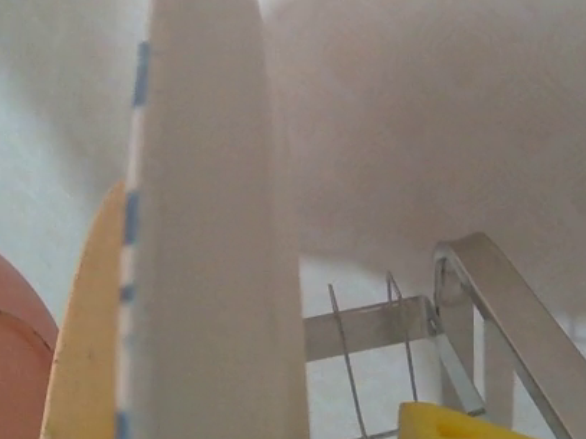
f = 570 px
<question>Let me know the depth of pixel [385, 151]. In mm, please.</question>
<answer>311 millimeters.</answer>
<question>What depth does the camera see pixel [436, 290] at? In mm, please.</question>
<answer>287 millimeters.</answer>
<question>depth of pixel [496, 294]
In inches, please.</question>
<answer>8.4 inches.</answer>
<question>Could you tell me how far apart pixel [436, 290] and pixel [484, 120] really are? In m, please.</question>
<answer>0.089 meters.</answer>
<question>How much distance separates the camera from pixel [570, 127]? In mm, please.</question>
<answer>252 millimeters.</answer>
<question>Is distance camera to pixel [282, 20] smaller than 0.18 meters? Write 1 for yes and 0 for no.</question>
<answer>0</answer>
